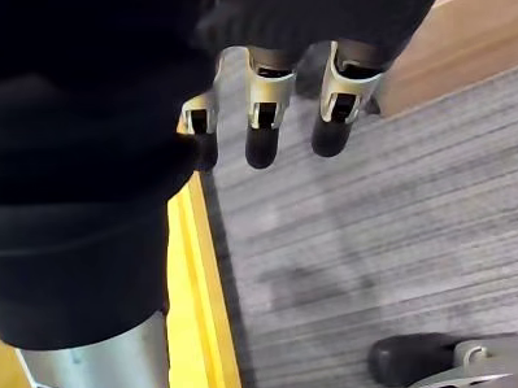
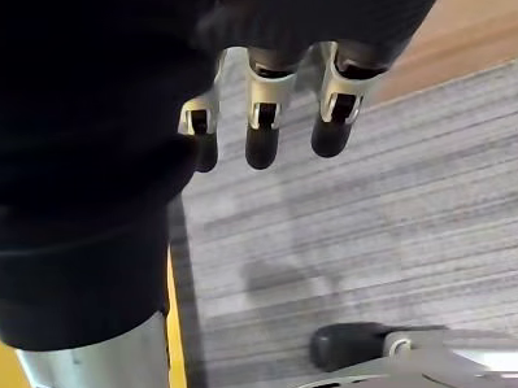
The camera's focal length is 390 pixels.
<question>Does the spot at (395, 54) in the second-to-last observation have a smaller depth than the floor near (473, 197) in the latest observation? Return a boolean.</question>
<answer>True</answer>
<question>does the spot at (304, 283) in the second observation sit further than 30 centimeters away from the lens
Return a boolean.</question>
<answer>True</answer>
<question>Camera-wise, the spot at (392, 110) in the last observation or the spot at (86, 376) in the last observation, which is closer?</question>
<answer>spot at (86, 376) in the last observation</answer>
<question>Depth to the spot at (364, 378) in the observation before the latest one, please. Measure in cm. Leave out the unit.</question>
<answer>55.8</answer>
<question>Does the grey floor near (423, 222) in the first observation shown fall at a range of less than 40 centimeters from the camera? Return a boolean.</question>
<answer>False</answer>
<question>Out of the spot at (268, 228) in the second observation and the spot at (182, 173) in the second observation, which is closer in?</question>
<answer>spot at (182, 173) in the second observation</answer>
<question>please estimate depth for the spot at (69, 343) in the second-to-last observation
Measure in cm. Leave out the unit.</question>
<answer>5.5</answer>
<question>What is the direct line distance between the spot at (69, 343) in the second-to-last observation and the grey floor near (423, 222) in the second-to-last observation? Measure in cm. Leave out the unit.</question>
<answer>60.8</answer>
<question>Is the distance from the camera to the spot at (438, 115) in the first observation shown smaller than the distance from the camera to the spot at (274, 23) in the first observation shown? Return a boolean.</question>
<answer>False</answer>
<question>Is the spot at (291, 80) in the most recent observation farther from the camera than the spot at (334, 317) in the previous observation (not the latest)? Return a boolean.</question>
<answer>False</answer>
